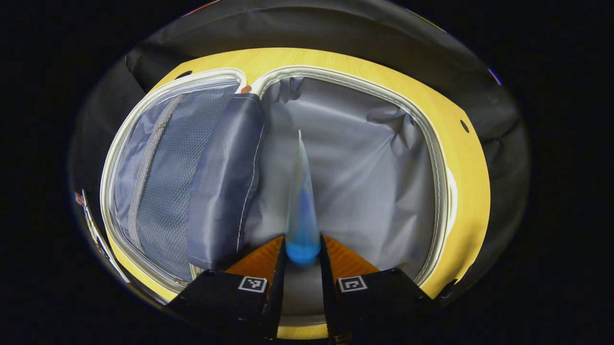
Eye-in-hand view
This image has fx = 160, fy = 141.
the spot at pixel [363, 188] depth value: 15.7 centimetres
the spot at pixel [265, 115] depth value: 13.8 centimetres
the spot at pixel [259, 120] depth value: 12.5 centimetres
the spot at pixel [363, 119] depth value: 18.4 centimetres
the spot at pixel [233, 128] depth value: 10.0 centimetres
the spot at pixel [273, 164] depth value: 14.9 centimetres
